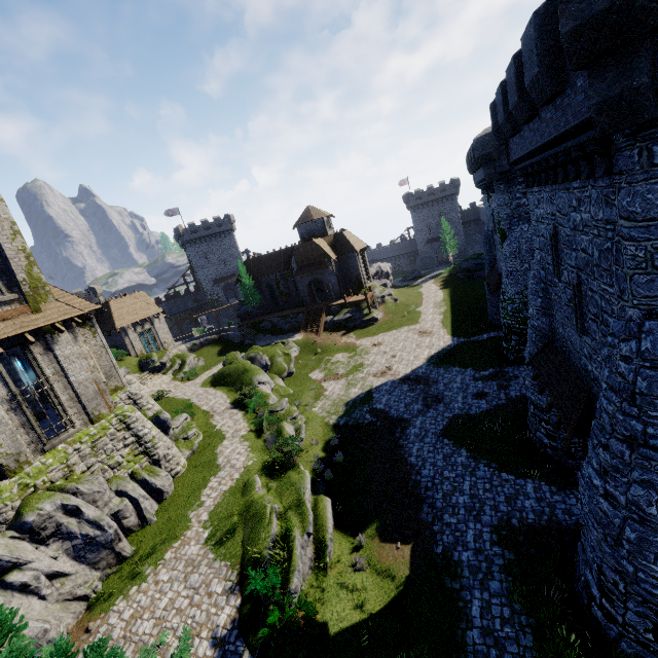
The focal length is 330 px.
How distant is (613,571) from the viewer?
368 inches

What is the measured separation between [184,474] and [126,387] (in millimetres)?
7615

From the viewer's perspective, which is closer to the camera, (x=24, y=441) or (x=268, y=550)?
(x=268, y=550)

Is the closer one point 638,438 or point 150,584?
point 638,438

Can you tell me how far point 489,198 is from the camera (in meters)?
28.2

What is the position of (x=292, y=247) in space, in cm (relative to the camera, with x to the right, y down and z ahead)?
(-579, -1296, 5216)

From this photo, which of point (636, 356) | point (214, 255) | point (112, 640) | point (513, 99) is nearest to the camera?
point (636, 356)

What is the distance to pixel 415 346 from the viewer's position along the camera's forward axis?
112ft

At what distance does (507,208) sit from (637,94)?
20.6m

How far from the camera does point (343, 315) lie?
143ft

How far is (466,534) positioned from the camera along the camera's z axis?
14.2m

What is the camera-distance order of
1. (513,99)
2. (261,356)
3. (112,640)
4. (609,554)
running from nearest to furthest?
(609,554) → (513,99) → (112,640) → (261,356)

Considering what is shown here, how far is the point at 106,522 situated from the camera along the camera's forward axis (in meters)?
14.4

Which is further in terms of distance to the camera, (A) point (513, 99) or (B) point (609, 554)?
(A) point (513, 99)

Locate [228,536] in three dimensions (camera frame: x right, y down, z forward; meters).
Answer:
(-4.43, 9.15, 14.52)

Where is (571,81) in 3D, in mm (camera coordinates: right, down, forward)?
(5482, -5599, 7449)

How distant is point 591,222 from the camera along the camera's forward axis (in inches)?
351

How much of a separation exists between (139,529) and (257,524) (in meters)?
6.85

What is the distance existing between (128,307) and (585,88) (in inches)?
1787

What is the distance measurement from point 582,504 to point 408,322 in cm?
3197

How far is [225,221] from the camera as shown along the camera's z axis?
67188mm

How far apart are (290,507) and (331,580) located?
10.8ft

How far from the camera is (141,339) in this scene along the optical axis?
40.8 m
